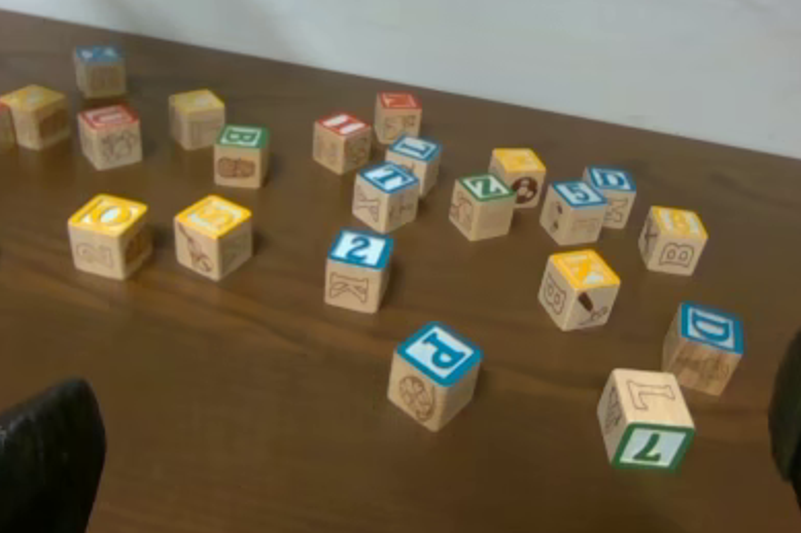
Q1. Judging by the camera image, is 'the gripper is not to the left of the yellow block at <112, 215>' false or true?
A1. True

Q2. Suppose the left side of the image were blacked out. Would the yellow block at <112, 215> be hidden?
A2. Yes

